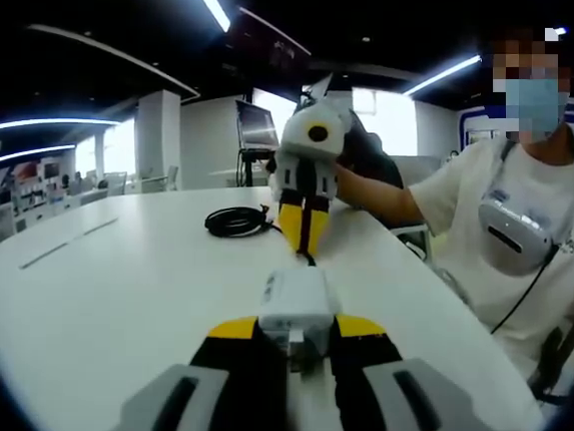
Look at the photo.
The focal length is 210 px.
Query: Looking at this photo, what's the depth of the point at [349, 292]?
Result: about 0.5ft
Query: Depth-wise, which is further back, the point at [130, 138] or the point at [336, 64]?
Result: the point at [130, 138]
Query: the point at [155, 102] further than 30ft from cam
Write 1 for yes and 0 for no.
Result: 0
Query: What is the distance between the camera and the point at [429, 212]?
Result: about 1.2ft
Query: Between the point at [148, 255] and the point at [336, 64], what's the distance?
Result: about 15.0ft
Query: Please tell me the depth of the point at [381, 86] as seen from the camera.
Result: about 13.2ft
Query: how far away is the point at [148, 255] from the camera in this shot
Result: about 0.8ft
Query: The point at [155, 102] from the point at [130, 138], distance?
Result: about 5.1ft
